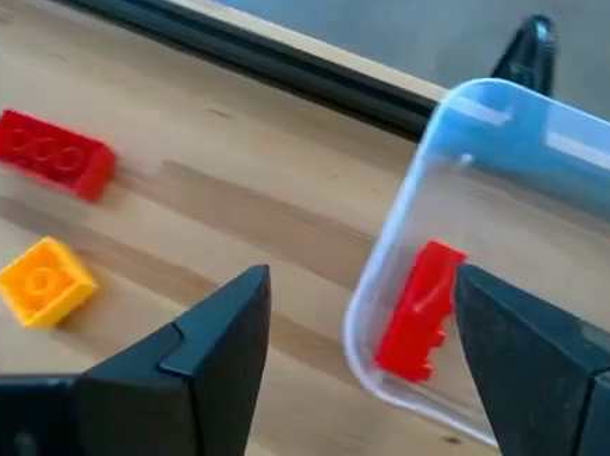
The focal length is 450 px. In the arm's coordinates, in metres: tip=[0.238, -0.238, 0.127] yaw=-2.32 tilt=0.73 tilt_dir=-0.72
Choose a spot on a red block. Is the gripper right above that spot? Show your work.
Red block: at (69, 161)
Where the gripper would land: (357, 315)
Error right in the image ≈ -0.153 m
Error up in the image ≈ 0.088 m
Image right, in the arm's axes = (cos(yaw), sin(yaw)) = (cos(-2.32), sin(-2.32)) = (-0.681, -0.732)
Image up, in the arm's axes = (-sin(yaw), cos(yaw)) = (0.732, -0.681)
Move = error right * image right + error up * image up = -0.153 * (-0.681, -0.732) + 0.088 * (0.732, -0.681) = (0.169, 0.052) m
New position = tip + move = (0.238, -0.238) + (0.169, 0.052) = (0.407, -0.186) m
Distance to move = sqrt(0.169^2 + 0.052^2) = 0.177 m
Lined up (within 0.02 m)? 0.177 >= 0.02, so no
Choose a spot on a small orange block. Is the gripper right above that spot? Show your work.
Small orange block: at (43, 283)
Where the gripper would land: (357, 315)
Error right in the image ≈ -0.155 m
Error up in the image ≈ 0.023 m
Image right, in the arm's axes = (cos(yaw), sin(yaw)) = (cos(-2.32), sin(-2.32)) = (-0.681, -0.732)
Image up, in the arm's axes = (-sin(yaw), cos(yaw)) = (0.732, -0.681)
Move = error right * image right + error up * image up = -0.155 * (-0.681, -0.732) + 0.023 * (0.732, -0.681) = (0.122, 0.098) m
New position = tip + move = (0.238, -0.238) + (0.122, 0.098) = (0.360, -0.140) m
Distance to move = sqrt(0.122^2 + 0.098^2) = 0.156 m
Lined up (within 0.02 m)? 0.156 >= 0.02, so no
